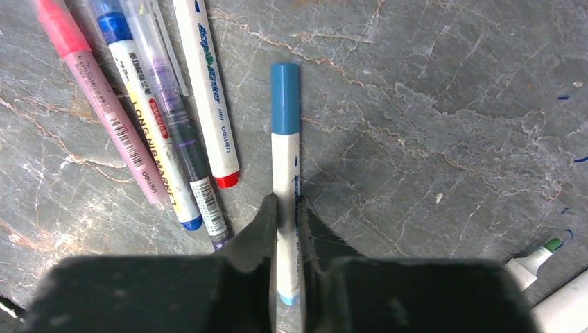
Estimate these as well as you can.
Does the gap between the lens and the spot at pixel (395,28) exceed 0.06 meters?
yes
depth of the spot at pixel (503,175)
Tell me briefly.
The camera sees the spot at pixel (503,175) at a depth of 0.142 meters.
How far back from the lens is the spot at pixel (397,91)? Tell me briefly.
The spot at pixel (397,91) is at a depth of 0.134 meters.
